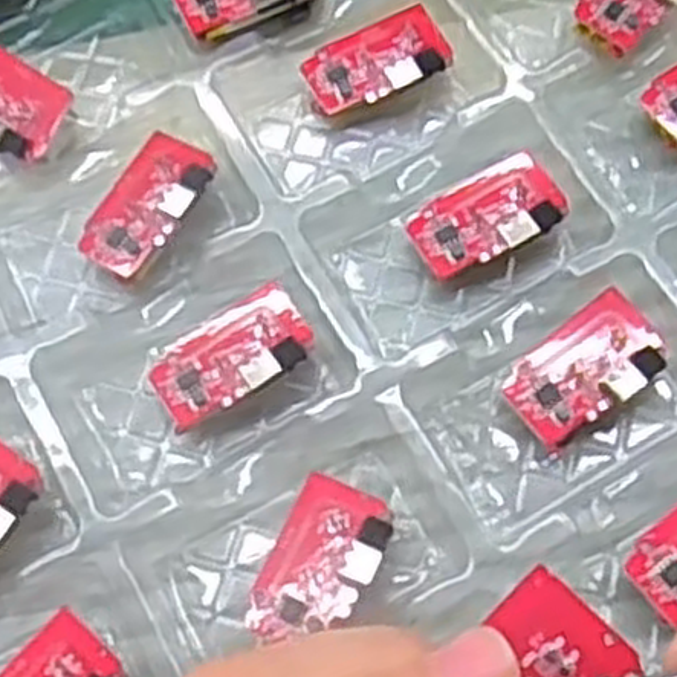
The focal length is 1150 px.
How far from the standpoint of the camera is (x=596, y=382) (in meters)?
0.251

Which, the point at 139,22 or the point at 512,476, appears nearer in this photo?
the point at 512,476

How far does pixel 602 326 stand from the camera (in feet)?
0.834

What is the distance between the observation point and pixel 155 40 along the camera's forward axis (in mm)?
297

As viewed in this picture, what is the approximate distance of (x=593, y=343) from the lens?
0.253 meters

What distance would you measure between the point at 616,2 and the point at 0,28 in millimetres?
161

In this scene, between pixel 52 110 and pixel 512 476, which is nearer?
pixel 512 476

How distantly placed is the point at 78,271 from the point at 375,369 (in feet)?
0.264

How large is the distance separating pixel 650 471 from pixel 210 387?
0.321 feet

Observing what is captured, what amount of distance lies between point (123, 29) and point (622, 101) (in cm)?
13.1

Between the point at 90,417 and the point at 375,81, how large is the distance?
0.104 meters

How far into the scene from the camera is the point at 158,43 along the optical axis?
297 mm

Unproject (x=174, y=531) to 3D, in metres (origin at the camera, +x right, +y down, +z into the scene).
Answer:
(-0.036, 0.042, 0.254)

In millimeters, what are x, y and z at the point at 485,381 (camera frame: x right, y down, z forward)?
(33, 10, 262)

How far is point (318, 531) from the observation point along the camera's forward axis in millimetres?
244

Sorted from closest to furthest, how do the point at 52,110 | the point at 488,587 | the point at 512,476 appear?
the point at 488,587 < the point at 512,476 < the point at 52,110

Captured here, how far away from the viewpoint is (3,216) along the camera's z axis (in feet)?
0.925

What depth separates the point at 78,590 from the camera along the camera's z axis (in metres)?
0.246

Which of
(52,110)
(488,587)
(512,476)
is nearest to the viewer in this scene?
(488,587)

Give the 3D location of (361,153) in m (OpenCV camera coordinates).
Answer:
(0.006, -0.046, 0.282)

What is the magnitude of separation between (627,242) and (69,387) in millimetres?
131

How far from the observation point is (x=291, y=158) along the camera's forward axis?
28.3cm

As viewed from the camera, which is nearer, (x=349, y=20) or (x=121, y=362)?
(x=121, y=362)
